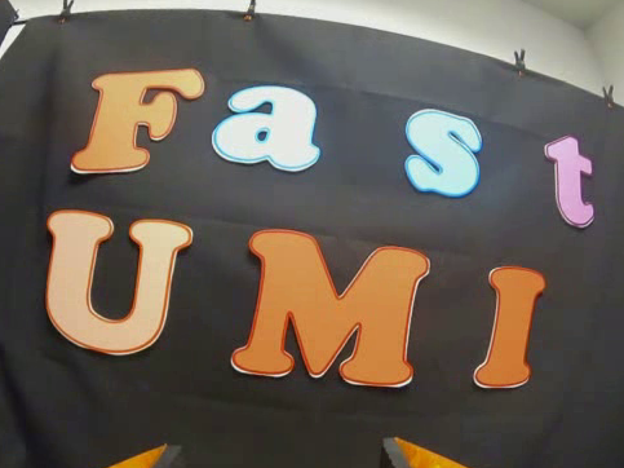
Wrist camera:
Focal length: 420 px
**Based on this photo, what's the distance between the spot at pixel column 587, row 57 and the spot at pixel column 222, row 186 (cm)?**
Around 213.6 centimetres.

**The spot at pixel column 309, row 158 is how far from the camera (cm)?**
82.7 centimetres from the camera.

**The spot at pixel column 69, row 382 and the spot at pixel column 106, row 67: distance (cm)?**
I'd say 83.6 centimetres.

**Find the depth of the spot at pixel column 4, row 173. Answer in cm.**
That's 71.3 centimetres.

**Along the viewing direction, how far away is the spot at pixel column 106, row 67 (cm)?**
The spot at pixel column 106, row 67 sits about 87.2 centimetres away.

